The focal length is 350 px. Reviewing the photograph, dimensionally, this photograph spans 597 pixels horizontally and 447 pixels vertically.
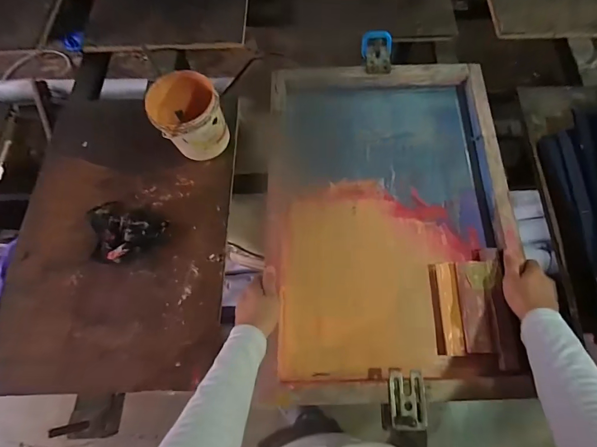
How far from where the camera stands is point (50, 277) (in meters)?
0.687

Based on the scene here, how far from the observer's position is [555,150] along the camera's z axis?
0.637 metres

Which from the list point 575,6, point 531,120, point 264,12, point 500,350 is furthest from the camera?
point 264,12

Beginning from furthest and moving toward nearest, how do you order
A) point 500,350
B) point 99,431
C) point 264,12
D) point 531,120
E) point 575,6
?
point 264,12
point 575,6
point 531,120
point 99,431
point 500,350

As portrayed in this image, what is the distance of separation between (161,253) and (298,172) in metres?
0.299

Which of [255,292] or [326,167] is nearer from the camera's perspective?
[255,292]

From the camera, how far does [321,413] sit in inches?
51.28

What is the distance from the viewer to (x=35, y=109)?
6.629ft

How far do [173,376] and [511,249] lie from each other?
606mm

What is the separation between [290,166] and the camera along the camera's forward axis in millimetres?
691

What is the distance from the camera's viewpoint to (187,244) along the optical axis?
675 millimetres

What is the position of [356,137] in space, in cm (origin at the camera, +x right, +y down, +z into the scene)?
(12.4, -18.1, 72.3)

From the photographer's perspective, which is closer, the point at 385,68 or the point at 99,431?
the point at 99,431

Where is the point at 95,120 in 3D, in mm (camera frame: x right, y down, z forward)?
(-476, -244, 873)

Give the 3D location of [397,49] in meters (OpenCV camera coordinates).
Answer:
(0.473, -0.827, 1.613)

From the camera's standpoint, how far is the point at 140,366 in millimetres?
610

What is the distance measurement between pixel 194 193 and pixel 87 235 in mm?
213

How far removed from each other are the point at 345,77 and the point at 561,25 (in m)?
0.621

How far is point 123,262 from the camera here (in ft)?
2.233

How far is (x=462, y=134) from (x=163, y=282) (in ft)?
2.188

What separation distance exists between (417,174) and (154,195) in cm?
53.4

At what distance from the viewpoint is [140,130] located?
103.8 cm

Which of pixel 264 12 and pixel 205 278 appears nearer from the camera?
pixel 205 278
